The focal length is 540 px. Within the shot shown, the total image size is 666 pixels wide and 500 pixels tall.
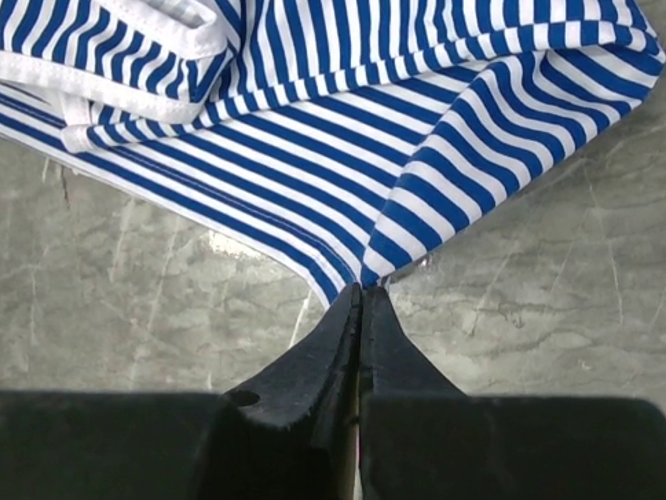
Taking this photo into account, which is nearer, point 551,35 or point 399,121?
point 551,35

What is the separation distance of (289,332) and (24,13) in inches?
7.24

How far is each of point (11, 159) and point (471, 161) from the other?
0.251 m

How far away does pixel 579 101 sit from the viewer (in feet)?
0.600

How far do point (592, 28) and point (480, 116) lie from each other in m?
0.046

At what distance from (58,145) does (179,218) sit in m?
0.072

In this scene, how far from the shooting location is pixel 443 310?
23.7 centimetres

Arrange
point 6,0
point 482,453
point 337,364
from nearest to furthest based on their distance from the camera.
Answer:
point 482,453
point 337,364
point 6,0

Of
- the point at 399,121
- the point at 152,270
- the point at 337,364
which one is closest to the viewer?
the point at 337,364

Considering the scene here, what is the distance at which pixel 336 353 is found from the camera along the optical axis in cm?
9.6

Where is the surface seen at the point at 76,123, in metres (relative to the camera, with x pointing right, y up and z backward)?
(-0.117, 0.058, -0.256)

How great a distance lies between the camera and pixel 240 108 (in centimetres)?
23.5

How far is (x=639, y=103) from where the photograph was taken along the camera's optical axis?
17.7 centimetres

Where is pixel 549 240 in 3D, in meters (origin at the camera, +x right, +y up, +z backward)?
(0.088, 0.004, -0.212)

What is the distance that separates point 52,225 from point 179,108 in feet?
0.394

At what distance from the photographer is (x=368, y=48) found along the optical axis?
211mm

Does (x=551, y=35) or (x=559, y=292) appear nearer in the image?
(x=551, y=35)

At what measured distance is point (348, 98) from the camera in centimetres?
22.1

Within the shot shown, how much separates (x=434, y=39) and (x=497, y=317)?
0.385ft

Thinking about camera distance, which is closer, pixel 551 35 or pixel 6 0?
pixel 551 35

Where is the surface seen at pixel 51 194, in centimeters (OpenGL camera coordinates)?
(-14.9, 2.9, -29.9)

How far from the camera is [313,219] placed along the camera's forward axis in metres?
0.241

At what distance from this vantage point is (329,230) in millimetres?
239
